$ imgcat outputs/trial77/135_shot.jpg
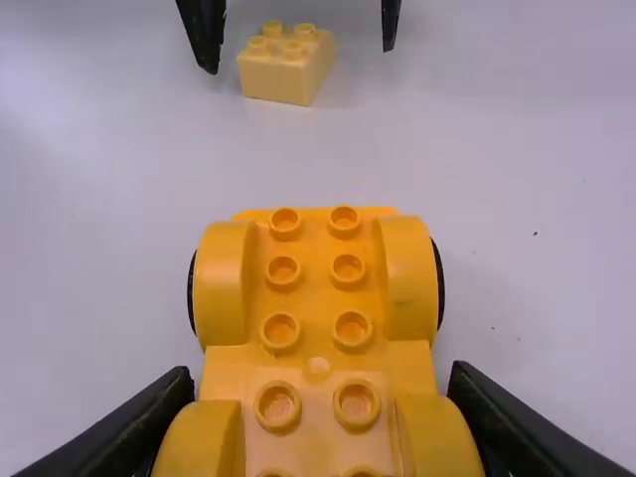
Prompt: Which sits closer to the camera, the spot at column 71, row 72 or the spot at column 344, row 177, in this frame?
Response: Pretty sure it's the spot at column 344, row 177.

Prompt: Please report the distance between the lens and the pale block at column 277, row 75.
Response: The camera is 0.172 m from the pale block at column 277, row 75.

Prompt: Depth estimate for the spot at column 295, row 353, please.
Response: 0.091 m from the camera.

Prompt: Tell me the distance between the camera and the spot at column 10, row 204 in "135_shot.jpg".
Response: 0.151 m or so.

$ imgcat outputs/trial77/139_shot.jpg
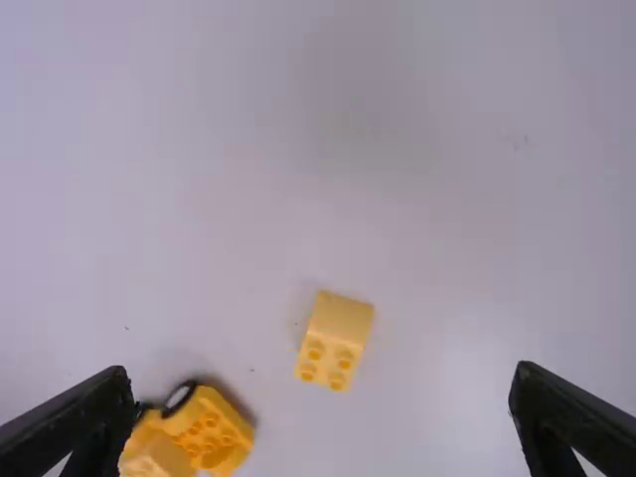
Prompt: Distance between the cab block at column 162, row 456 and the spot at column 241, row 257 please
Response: Around 0.139 m.

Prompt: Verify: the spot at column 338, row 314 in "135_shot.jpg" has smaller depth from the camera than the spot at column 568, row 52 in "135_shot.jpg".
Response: Yes.

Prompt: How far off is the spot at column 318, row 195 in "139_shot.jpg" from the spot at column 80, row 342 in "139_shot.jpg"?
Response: Close to 0.190 m.

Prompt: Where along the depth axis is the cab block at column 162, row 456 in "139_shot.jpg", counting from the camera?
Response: I'd estimate 0.241 m.

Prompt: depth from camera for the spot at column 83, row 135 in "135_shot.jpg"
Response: Somewhere near 0.175 m.

